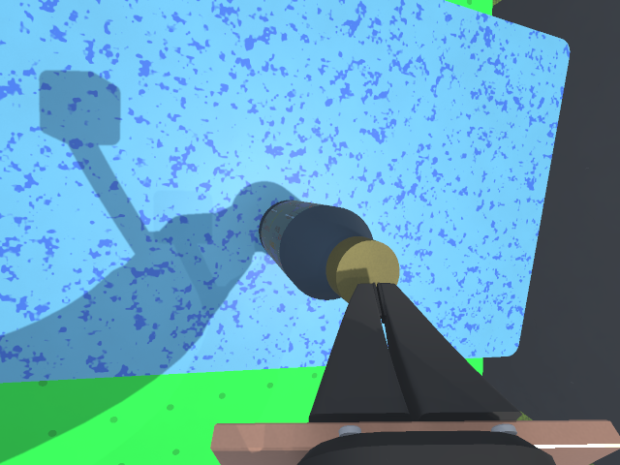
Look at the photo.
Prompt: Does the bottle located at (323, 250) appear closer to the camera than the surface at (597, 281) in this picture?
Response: yes

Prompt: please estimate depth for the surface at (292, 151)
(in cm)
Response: around 27.9 cm

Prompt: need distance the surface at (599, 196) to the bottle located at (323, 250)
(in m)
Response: around 0.567 m

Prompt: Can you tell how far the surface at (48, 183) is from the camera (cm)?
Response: around 23.3 cm

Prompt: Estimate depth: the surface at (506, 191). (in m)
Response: around 0.348 m

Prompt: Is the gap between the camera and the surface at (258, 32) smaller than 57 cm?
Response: yes

